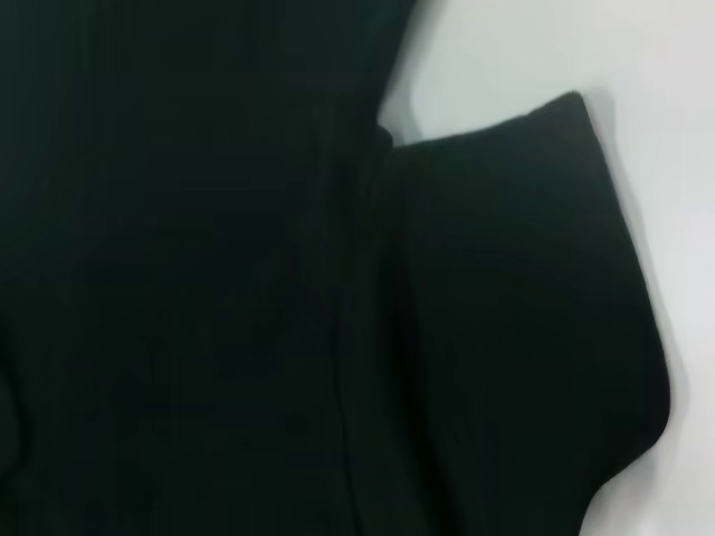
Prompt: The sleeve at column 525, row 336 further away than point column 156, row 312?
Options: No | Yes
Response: No

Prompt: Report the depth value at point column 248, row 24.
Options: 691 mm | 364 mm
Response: 364 mm

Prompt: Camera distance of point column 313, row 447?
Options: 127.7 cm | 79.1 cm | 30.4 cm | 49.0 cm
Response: 30.4 cm

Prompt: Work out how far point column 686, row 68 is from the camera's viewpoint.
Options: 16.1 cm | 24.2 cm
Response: 24.2 cm

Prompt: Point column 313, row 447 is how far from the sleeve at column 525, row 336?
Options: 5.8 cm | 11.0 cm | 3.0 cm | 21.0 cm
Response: 11.0 cm

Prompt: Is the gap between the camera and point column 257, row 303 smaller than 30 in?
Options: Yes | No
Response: Yes

